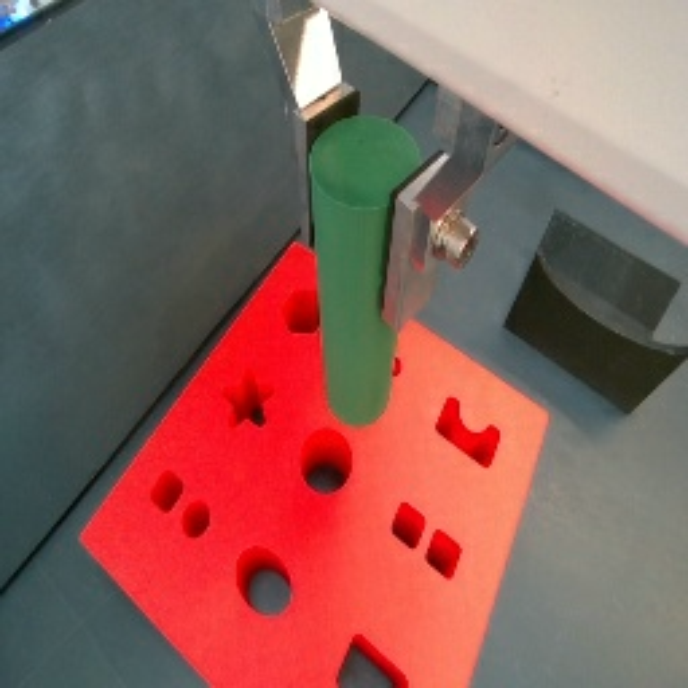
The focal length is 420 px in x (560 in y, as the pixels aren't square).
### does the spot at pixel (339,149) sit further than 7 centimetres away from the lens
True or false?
true

